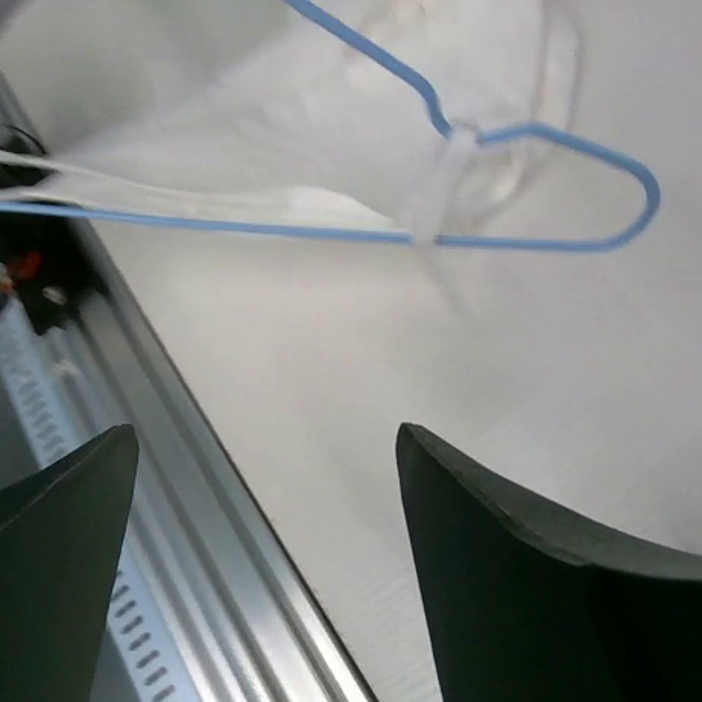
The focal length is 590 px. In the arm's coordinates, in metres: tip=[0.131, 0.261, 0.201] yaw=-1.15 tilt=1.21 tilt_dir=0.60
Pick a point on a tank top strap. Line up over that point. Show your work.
Tank top strap: pixel (438, 189)
Spot straight below the gripper: (422, 496)
Error right in the picture ≈ 0.025 m
Error up in the picture ≈ 0.175 m
Picture right, in the arm's axes = (cos(yaw), sin(yaw)) = (cos(-1.15), sin(-1.15)) = (0.408, -0.913)
Picture up, in the arm's axes = (-sin(yaw), cos(yaw)) = (0.913, 0.408)
Move = error right · picture right + error up · picture up = 0.025 · (0.408, -0.913) + 0.175 · (0.913, 0.408) = (0.170, 0.049) m
Target = tip + move = (0.131, 0.261) + (0.170, 0.049) = (0.301, 0.310) m
Length of the move = √(0.170² + 0.049²) = 0.177 m
Already lined up (within 0.02 m)? 0.177 ≥ 0.02, so no
